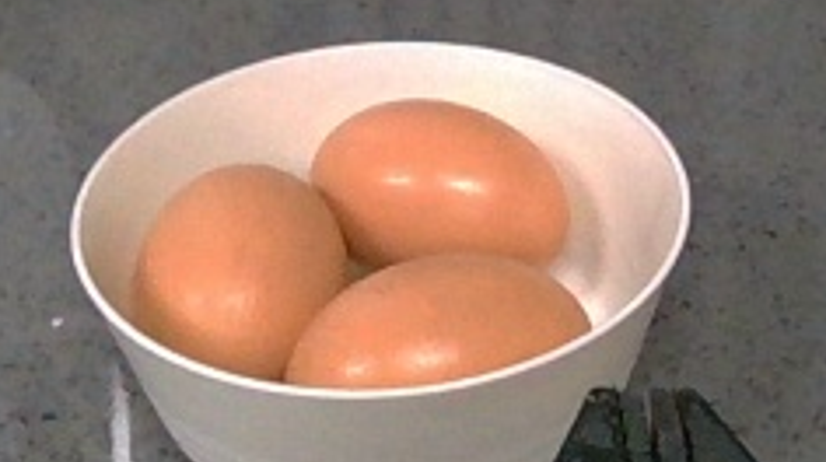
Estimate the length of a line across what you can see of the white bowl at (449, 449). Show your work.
Physical size ~ 11.0 cm
Edge pixels: (85, 285), (659, 285)
Size in pixels = 659 - 85 = 574 px
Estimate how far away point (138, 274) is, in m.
0.271
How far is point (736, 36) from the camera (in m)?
0.432
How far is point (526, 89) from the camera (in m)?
0.314
